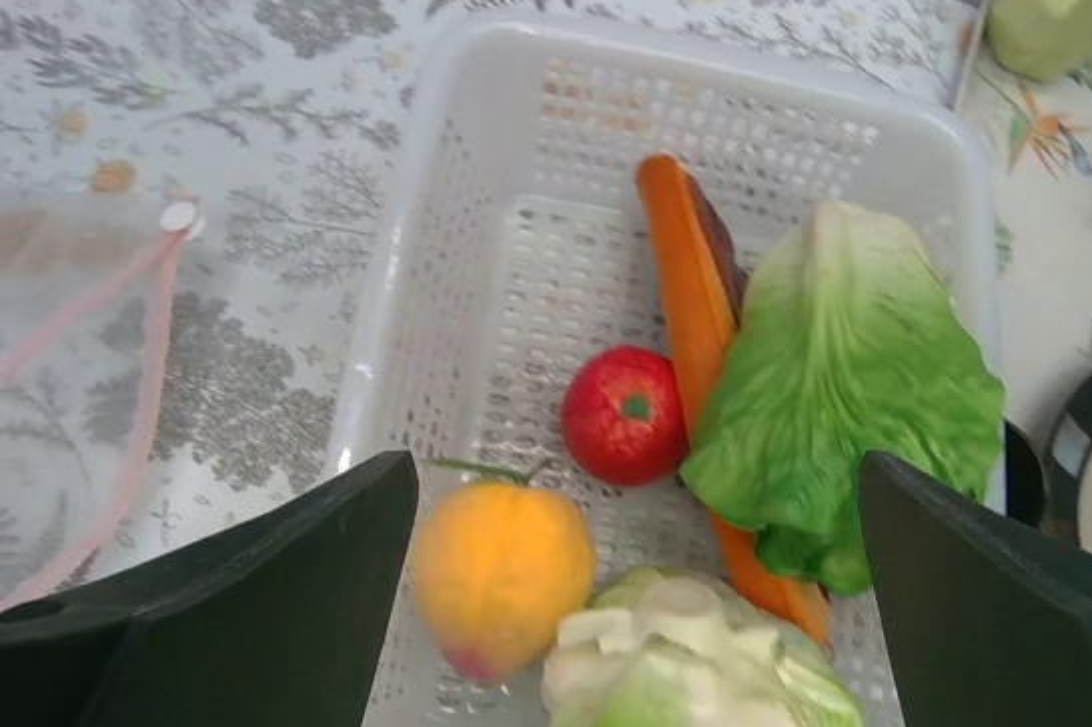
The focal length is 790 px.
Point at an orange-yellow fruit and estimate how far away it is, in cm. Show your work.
Position in the image: (501, 555)
Opposite edges: (423, 618), (587, 520)
Size in pixels = sqrt((587 - 423)^2 + (618 - 520)^2) = 191 px
Actual size: about 7.4 cm
Distance from the camera = focal length * actual size / size in pixels = 790 * 7.4 / 191 = 30.6 cm
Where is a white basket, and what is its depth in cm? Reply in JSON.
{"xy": [513, 269], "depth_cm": 42.2}
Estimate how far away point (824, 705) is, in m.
0.288
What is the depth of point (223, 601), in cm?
8.2
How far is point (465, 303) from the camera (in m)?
0.395
